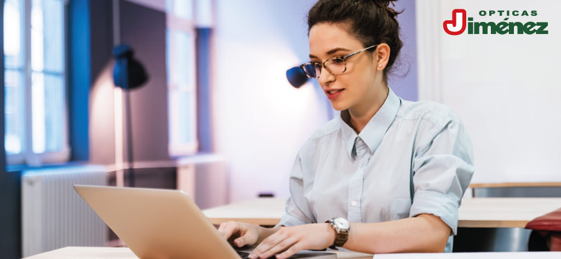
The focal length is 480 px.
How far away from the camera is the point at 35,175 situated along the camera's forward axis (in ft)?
11.2

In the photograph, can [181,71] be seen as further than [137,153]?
Yes

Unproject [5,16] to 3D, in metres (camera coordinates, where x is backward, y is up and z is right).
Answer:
(-3.40, 0.79, -1.93)

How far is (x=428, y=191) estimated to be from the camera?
115 centimetres

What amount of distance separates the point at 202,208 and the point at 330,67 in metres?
4.54

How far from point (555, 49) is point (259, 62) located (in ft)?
9.91

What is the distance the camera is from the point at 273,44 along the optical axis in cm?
557

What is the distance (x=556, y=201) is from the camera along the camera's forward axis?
210 centimetres

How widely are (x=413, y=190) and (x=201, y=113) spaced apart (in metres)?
4.90

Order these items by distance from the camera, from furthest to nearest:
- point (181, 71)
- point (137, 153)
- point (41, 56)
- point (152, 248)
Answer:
point (181, 71), point (137, 153), point (41, 56), point (152, 248)

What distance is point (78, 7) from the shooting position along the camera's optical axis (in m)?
4.04

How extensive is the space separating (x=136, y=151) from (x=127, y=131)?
23 centimetres

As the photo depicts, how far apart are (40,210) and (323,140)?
9.02 ft

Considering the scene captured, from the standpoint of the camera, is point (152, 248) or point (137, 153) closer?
point (152, 248)

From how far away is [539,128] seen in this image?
397 centimetres

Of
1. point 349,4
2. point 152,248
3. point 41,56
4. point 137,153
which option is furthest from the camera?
point 137,153

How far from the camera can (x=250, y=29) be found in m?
5.73

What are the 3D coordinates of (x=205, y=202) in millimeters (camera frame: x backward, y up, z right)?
(-5570, -835, -867)

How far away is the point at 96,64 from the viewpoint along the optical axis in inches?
162

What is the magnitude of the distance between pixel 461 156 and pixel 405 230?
28cm

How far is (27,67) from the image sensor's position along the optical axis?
3562 millimetres

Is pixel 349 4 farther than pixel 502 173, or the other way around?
pixel 502 173

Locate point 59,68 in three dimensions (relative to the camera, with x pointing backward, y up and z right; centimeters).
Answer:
(-398, 50, -182)
